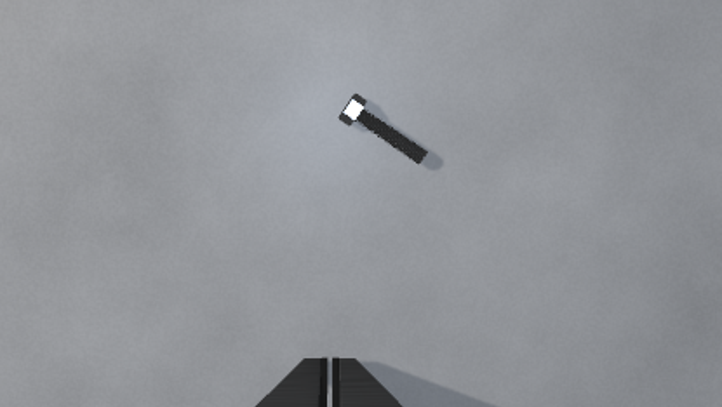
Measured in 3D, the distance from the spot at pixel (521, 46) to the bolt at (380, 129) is 4 centimeters.
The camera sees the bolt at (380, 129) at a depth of 14 centimeters.
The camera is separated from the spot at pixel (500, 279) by 15 centimeters.
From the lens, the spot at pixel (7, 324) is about 15 centimeters away.
